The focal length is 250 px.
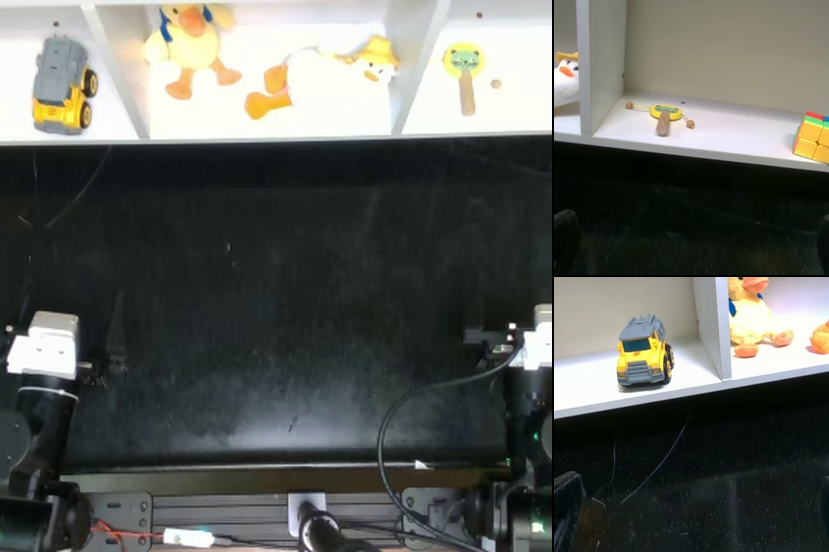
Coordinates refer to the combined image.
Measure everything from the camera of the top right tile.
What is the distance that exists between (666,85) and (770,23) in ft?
0.687

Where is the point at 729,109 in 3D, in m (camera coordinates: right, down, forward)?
(0.068, -0.050, 0.450)

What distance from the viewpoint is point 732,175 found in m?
0.430

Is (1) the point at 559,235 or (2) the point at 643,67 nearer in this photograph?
(1) the point at 559,235

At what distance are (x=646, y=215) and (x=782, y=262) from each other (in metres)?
0.175

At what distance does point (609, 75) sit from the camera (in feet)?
1.145

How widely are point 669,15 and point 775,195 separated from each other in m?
0.341

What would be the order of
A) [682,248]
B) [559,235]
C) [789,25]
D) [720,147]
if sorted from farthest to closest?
[789,25] → [720,147] → [682,248] → [559,235]

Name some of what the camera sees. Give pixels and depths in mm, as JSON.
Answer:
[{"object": "colour cube", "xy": [819, 137], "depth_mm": 312}]

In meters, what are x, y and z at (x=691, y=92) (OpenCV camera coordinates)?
(0.000, -0.084, 0.472)

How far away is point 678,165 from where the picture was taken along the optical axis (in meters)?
0.434

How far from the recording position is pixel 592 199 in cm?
33.7

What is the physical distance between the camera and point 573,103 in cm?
35.9

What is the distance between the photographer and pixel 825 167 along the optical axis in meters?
0.316

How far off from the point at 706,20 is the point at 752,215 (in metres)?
0.318

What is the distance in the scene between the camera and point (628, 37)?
1.403ft

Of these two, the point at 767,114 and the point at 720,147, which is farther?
the point at 767,114

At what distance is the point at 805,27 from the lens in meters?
0.422
